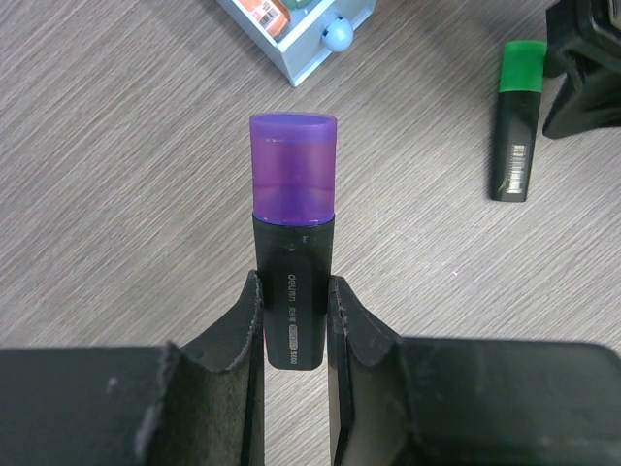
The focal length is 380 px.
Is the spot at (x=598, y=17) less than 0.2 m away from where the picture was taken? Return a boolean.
true
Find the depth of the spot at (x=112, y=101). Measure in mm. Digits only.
266
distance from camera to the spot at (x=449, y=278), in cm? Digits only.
27.7
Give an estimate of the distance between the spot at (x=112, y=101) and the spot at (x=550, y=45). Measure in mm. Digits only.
264
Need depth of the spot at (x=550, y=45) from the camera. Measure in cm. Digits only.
15.4
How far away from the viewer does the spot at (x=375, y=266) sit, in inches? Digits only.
10.9
